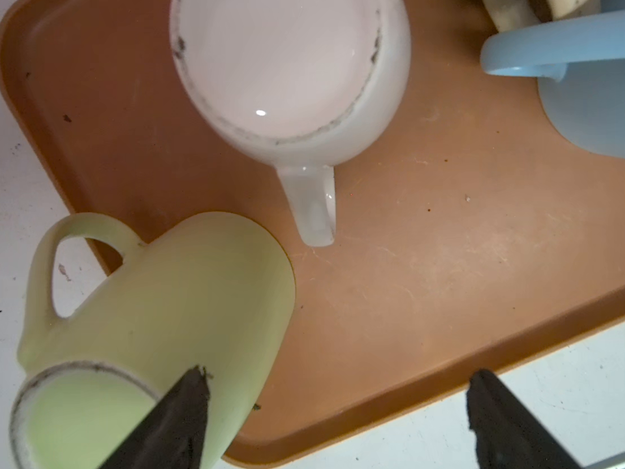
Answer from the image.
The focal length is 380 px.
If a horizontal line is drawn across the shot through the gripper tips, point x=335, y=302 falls above it.
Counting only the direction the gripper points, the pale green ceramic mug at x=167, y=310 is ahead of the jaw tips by 33 mm.
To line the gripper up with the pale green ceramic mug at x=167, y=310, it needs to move 57 mm left.
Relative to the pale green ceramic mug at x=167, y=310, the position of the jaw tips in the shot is lower.
